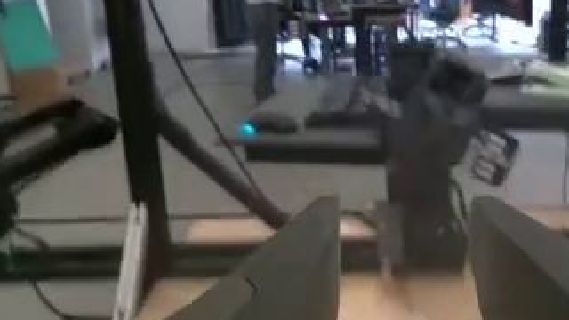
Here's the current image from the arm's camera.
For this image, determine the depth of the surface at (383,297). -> 71.6cm
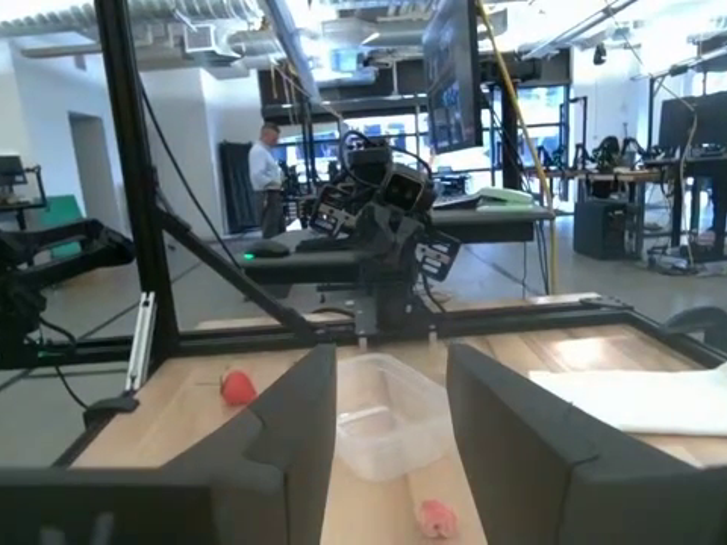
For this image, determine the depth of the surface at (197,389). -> 64.3cm
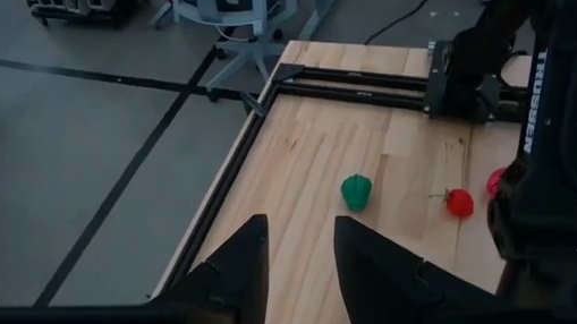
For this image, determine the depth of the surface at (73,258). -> 160.2cm
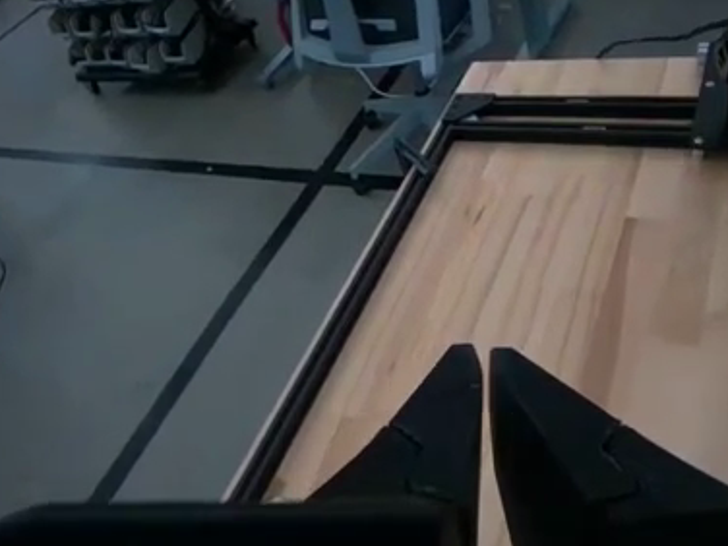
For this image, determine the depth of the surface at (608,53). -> 234.3cm
